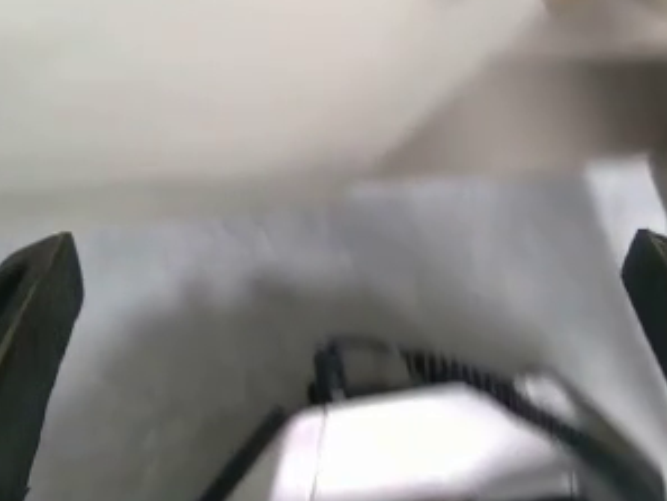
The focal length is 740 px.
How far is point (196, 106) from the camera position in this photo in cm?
39.3

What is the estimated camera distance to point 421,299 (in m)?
0.838

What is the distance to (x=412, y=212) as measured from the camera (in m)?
0.844

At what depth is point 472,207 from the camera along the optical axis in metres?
0.864

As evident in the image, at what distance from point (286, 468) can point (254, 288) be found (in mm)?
277

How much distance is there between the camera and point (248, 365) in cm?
78.1

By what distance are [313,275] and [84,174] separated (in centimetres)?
35.8

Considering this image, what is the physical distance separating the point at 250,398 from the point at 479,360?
0.270 m

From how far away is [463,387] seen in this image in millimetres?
586

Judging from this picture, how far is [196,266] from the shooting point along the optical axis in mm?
774

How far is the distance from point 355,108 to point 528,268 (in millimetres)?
491

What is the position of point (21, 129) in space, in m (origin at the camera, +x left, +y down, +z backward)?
(0.167, -0.064, -0.385)

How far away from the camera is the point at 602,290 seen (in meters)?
0.903

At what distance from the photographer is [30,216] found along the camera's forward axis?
594mm

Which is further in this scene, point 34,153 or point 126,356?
point 126,356

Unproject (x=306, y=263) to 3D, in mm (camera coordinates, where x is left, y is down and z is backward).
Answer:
(32, 16, -806)

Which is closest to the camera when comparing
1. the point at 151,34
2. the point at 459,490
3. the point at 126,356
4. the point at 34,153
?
the point at 151,34

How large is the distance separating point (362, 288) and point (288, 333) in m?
0.098

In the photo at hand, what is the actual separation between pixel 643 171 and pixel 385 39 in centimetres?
67.4

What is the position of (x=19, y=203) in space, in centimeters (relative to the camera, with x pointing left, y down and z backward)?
(23.9, -3.6, -54.5)

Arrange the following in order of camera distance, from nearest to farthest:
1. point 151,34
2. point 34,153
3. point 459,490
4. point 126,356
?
point 151,34 → point 34,153 → point 459,490 → point 126,356

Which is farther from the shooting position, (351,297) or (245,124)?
(351,297)

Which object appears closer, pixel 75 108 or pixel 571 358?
pixel 75 108
